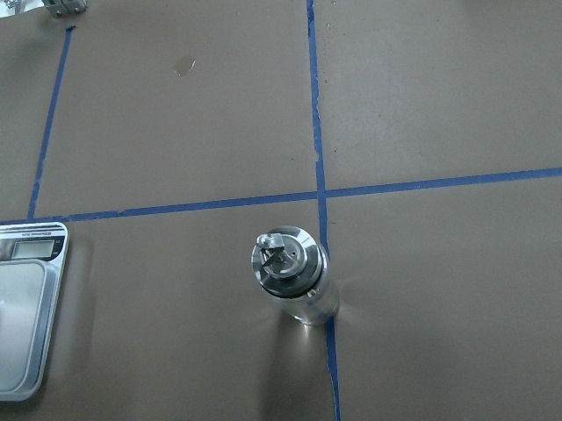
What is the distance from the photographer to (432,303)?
42.3 centimetres

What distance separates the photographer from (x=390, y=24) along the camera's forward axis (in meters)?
0.568

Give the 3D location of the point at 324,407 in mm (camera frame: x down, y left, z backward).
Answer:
(197, -42, -403)

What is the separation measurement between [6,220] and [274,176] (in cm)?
36.9

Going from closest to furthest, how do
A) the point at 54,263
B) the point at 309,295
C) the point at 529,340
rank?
the point at 309,295 < the point at 529,340 < the point at 54,263

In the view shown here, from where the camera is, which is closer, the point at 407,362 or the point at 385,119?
the point at 407,362

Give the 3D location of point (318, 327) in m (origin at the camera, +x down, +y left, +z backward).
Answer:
(0.126, -0.039, -0.433)

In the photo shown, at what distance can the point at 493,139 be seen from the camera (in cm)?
48.0

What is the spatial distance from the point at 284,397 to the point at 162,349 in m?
0.145

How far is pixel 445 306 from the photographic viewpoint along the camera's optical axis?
1.380ft

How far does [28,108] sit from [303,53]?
0.425m

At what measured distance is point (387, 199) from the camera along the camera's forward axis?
47.4cm

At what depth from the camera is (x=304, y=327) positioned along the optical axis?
43.5cm

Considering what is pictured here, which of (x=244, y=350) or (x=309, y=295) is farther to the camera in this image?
(x=244, y=350)

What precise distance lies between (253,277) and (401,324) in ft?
0.551

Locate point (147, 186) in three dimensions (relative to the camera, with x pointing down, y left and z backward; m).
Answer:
(-0.030, 0.176, -0.533)

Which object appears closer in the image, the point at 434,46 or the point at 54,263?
the point at 54,263

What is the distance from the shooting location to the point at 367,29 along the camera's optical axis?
572 mm

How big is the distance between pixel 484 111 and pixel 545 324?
25.3cm

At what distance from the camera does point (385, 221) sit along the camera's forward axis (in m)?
0.464

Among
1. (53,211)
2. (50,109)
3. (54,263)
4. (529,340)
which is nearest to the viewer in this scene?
(529,340)

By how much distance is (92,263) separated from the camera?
0.504 meters

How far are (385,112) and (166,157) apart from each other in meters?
0.293
